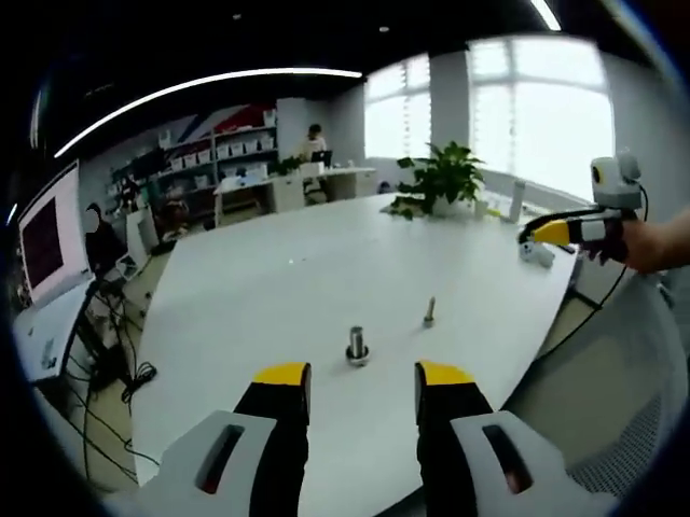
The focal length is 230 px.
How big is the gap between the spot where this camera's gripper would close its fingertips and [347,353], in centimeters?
22.2

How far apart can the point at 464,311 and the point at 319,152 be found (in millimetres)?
3674

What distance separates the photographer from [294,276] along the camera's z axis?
0.559 m

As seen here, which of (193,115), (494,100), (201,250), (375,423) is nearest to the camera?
(375,423)

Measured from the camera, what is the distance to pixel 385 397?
0.271 m

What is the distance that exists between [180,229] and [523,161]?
5.320 metres

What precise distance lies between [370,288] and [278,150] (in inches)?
204.46

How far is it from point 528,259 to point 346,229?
0.664m

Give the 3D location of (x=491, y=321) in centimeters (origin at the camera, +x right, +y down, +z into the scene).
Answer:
(26.1, 11.5, 39.0)

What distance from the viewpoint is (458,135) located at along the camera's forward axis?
2293 millimetres

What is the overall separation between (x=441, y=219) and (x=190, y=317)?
998 mm

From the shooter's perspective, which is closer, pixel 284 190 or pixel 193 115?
pixel 284 190

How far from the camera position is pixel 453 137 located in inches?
93.27

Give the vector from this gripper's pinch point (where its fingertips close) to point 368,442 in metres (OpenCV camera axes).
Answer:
(0.013, 0.164, 0.089)

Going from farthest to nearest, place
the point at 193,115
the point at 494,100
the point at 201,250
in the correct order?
the point at 193,115
the point at 494,100
the point at 201,250

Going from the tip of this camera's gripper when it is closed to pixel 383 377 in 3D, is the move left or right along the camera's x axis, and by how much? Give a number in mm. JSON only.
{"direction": "right", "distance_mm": 37}

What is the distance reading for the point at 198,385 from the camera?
0.261m

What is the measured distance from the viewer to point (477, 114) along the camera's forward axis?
2.021 meters

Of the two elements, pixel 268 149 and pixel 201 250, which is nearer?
pixel 201 250

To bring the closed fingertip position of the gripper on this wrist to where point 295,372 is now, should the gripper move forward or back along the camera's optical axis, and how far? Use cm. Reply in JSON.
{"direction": "back", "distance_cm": 3.3}

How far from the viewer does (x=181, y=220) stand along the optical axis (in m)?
3.333

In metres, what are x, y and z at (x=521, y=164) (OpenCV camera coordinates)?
(1.730, -1.064, 1.822)

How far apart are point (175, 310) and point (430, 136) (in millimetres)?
3251

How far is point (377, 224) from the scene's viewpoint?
899 millimetres

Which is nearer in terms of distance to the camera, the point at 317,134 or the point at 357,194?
the point at 357,194

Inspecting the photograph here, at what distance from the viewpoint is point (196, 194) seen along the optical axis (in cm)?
394.7

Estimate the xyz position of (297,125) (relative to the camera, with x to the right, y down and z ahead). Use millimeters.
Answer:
(-1480, -3274, 4560)
